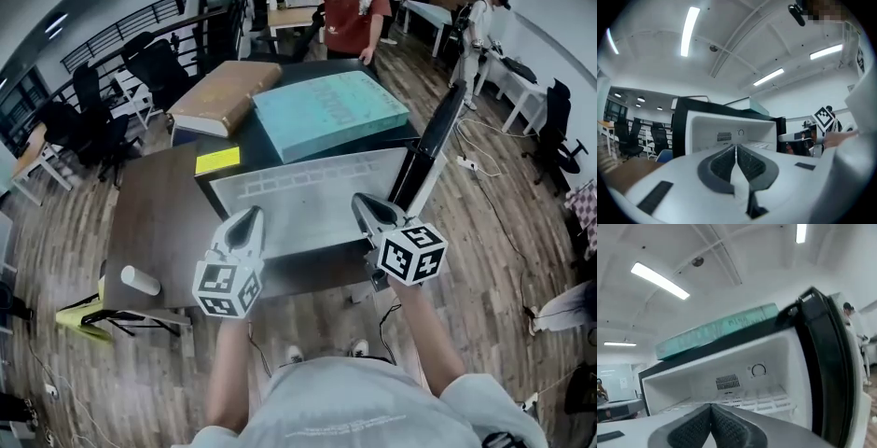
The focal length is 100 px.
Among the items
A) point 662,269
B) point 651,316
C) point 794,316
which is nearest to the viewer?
point 794,316

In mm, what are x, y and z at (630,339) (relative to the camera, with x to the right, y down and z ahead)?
(-3845, -70, 2279)

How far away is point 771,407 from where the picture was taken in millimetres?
156

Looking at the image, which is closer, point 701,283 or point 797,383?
point 797,383

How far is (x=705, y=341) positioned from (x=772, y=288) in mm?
3114

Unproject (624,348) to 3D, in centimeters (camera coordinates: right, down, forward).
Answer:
(-420.3, 23.8, 217.1)

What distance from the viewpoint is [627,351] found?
91.44 inches

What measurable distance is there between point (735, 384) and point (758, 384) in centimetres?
8.0

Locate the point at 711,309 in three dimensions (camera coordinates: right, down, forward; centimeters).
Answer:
(-80.6, -90.0, 312.7)

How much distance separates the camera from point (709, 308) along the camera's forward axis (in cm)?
313.8

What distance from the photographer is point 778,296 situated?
106.38 inches

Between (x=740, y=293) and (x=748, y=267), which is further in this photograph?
(x=740, y=293)

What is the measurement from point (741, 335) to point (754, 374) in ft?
0.732

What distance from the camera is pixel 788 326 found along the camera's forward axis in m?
0.130

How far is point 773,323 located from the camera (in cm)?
13.6

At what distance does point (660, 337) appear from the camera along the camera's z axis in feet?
11.421

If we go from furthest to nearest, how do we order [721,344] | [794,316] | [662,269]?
[662,269] > [721,344] > [794,316]

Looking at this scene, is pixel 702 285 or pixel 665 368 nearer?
pixel 665 368

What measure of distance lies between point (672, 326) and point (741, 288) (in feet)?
9.463

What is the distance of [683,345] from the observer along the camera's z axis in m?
0.157

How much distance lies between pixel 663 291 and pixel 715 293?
5.141ft

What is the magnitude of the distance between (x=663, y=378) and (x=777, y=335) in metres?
0.279

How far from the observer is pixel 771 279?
2.763 m
